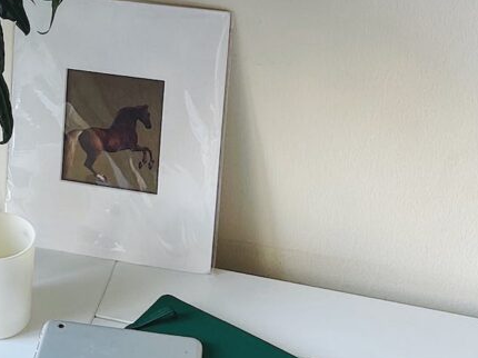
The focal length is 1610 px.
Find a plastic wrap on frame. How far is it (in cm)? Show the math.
Location: (179, 133)
Endpoints: (122, 1), (125, 259)
Apparent size = sqrt((125 - 122)^2 + (259 - 1)^2) = 258 px
Real size ≈ 23.3 cm
Depth = focal length * real size / apparent size = 1610 * 23.3 / 258 = 145.4 cm
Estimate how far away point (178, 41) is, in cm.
142.4
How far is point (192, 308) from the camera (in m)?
1.394
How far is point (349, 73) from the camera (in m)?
1.399
